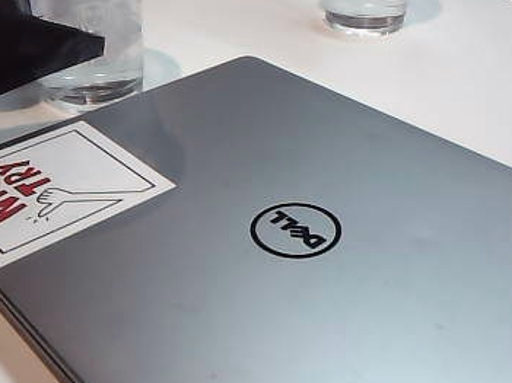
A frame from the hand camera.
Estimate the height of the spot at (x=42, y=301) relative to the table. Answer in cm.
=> 1.8 centimeters.
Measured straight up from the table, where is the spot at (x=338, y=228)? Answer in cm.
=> 2.2 centimeters.
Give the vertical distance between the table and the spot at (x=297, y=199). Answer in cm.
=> 2.2 centimeters.
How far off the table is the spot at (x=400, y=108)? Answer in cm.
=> 0.0 centimeters.
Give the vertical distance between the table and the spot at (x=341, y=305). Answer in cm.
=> 2.2 centimeters.
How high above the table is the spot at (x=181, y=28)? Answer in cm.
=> 0.0 centimeters.
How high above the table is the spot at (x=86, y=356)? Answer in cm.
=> 1.9 centimeters.
